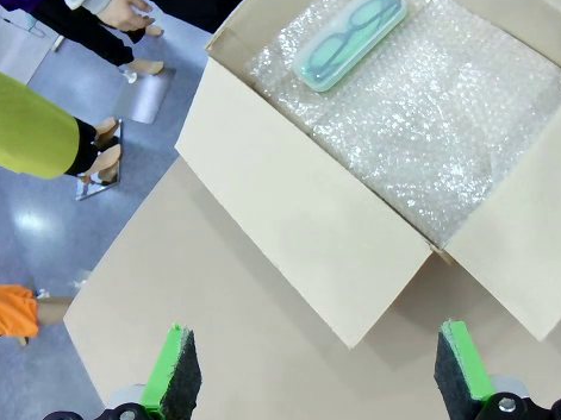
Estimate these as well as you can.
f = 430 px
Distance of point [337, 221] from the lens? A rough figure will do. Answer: 0.39 m.
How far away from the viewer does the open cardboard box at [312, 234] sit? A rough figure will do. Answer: 0.40 m.
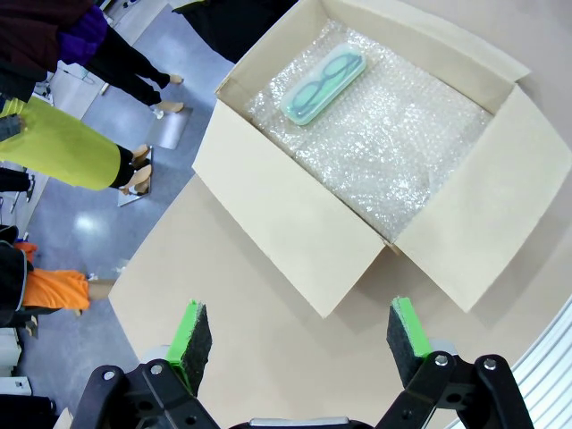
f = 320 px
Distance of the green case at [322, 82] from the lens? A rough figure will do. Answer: 0.49 m.
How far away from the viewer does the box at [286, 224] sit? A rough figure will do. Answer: 0.41 m.
